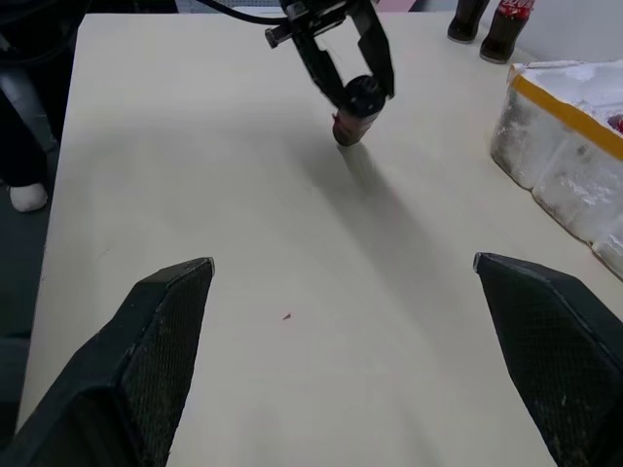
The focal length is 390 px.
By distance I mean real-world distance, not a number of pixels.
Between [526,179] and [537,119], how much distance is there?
0.06 metres

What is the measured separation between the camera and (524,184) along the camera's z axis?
41.1cm

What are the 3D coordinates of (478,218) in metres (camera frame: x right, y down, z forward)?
(0.167, -0.016, 0.373)

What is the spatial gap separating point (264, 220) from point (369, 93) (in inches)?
5.27

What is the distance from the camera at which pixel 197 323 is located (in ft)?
0.29

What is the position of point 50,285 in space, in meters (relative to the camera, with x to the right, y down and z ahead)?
(-0.184, 0.037, 0.272)

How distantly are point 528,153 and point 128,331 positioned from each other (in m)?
0.43

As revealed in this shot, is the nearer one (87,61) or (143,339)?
(143,339)

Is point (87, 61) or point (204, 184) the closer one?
point (204, 184)

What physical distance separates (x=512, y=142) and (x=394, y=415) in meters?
0.32

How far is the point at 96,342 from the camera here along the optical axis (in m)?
0.06

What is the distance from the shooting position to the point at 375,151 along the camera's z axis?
42.4 centimetres

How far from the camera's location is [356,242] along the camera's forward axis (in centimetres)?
32.8

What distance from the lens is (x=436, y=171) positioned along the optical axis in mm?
416

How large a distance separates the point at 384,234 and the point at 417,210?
5.2 cm

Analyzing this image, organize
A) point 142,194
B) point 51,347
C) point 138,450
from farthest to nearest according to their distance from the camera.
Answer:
1. point 142,194
2. point 51,347
3. point 138,450

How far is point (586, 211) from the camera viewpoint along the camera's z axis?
13.79 inches

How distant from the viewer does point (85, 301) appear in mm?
267

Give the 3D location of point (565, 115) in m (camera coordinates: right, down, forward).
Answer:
(0.238, -0.110, 0.350)

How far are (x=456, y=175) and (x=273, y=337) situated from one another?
277 millimetres

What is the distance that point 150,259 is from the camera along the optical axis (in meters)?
0.29

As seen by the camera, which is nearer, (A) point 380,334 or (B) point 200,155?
(A) point 380,334

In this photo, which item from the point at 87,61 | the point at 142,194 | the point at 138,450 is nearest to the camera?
the point at 138,450
